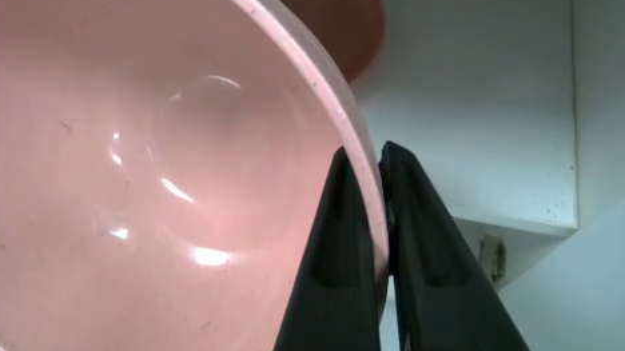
Which sits in front relative to the camera, the surface at [2, 68] or the surface at [465, 140]?
=> surface at [2, 68]
How much farther from the viewer is the surface at [318, 22] than the surface at [474, 160] (centimeters)?
=> 6.3
From where the camera is, is the surface at [176, 180] the more distant one compared to the surface at [569, 310]? (Y/N)
=> N
Looking at this photo, what's the depth of the surface at [175, 188] (centimeters)?
=> 17.6
How far would I have to move to get from the surface at [465, 140] to the surface at [318, 22] in a straight line (centimeters)?
=> 15.1
